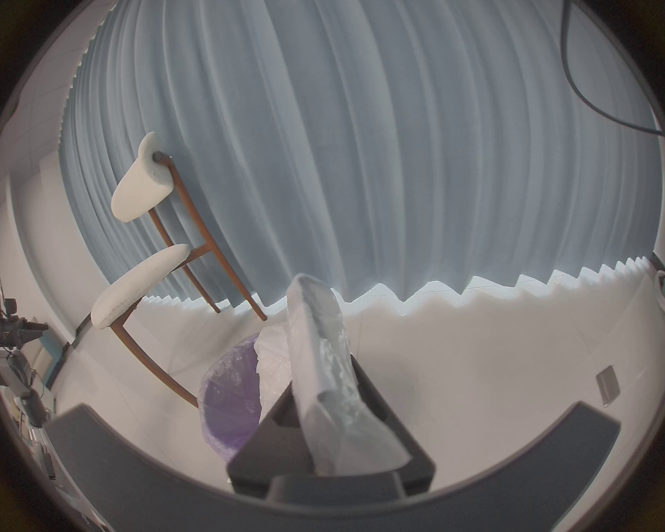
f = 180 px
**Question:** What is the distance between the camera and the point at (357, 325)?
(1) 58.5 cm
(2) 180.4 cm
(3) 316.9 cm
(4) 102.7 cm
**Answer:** (1) 58.5 cm

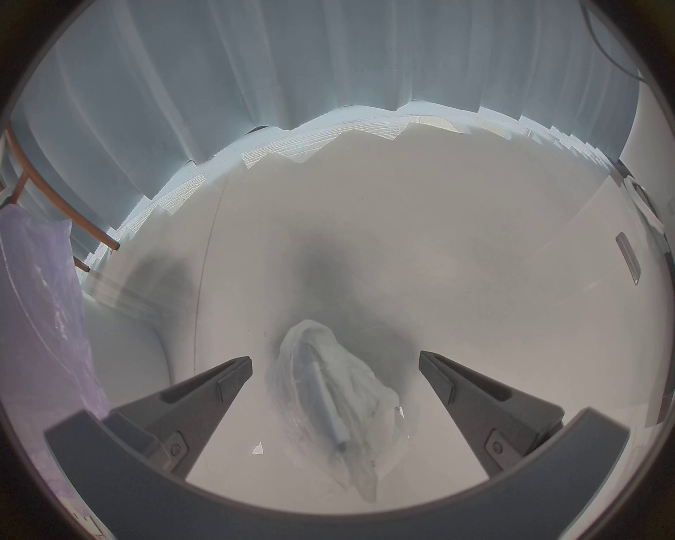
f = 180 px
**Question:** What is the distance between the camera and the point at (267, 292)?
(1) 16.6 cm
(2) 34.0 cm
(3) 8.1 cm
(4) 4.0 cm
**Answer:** (1) 16.6 cm

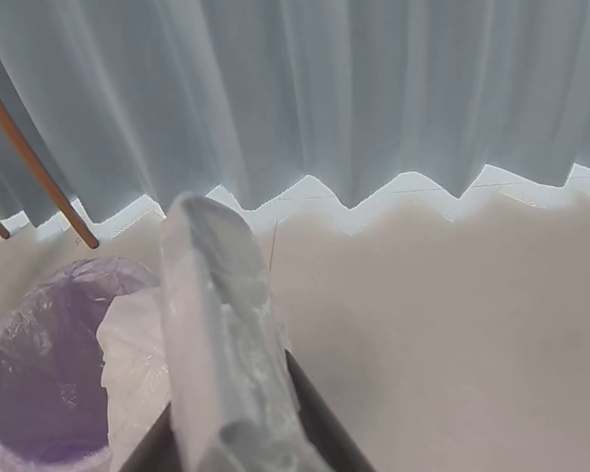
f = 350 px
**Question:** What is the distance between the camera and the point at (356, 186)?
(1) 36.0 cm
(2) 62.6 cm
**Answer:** (2) 62.6 cm

